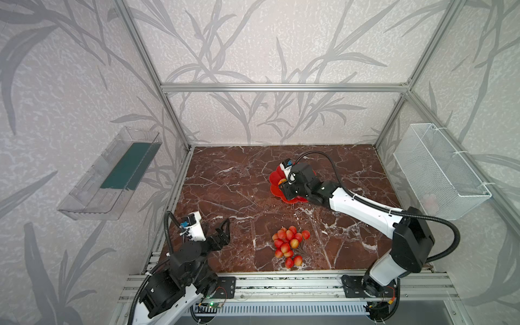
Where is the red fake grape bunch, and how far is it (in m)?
(286, 240), 0.831 m
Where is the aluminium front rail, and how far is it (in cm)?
(249, 286), 76.6 cm
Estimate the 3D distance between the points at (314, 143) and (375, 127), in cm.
37.1
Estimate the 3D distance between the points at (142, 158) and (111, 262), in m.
0.399
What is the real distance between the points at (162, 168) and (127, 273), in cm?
46.8
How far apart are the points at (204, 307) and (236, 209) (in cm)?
39.3
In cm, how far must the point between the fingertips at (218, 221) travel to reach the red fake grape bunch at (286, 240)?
29.7
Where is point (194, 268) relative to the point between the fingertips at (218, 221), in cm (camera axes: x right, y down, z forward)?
-1.2, 7.1, -18.8
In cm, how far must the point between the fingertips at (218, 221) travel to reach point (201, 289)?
21.1
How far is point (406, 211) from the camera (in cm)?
47.1
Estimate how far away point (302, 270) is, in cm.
80.0
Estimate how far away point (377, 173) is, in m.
1.113
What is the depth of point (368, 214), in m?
0.504
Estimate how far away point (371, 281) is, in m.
0.660
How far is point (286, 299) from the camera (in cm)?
73.4
